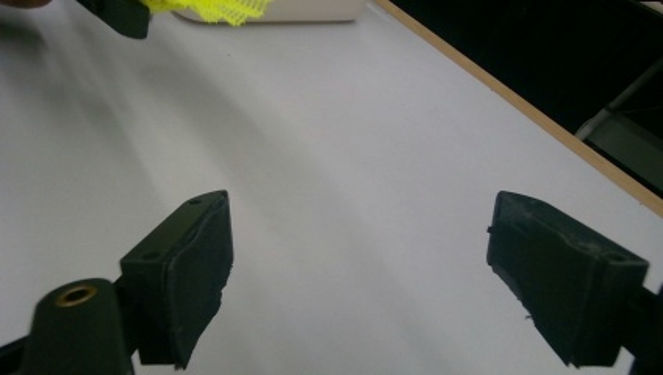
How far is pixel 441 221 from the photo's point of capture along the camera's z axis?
0.812 feet

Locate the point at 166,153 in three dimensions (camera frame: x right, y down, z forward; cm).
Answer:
(-10.4, -2.1, 21.4)

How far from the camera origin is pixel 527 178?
0.32 m

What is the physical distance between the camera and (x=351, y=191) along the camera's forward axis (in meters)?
0.24

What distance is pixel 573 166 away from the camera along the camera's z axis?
36.0cm

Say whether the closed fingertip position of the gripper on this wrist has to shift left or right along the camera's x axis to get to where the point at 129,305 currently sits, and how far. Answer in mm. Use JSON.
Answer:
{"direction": "left", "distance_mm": 47}

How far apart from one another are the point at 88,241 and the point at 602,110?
1726mm

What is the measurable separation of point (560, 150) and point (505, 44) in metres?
1.30

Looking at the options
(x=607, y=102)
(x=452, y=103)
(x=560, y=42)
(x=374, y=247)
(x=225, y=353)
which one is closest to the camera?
(x=225, y=353)

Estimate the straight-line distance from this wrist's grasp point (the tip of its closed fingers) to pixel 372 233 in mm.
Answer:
113

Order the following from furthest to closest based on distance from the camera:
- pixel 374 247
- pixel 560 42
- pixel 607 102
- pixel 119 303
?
1. pixel 560 42
2. pixel 607 102
3. pixel 374 247
4. pixel 119 303

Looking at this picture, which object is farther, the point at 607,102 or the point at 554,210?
the point at 607,102

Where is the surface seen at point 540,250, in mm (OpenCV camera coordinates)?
(48, 15, 77)

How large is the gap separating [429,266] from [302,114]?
0.15 meters

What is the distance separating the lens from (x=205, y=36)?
318 mm

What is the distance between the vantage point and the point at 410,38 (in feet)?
1.53

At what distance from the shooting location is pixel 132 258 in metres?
0.06

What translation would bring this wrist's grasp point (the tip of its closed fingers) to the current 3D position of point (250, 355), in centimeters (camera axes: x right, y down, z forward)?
(-4.5, 7.0, 4.1)

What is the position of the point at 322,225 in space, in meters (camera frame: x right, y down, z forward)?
(-0.005, 0.024, 0.213)

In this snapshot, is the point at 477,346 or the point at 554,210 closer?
the point at 554,210

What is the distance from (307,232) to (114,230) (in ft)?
0.34

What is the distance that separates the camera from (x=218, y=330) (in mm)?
156

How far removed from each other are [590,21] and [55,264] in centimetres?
181.0

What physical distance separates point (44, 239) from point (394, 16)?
0.54 m

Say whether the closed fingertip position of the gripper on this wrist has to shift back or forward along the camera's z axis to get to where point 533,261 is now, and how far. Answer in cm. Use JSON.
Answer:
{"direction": "back", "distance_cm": 3.3}

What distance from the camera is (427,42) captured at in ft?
1.55
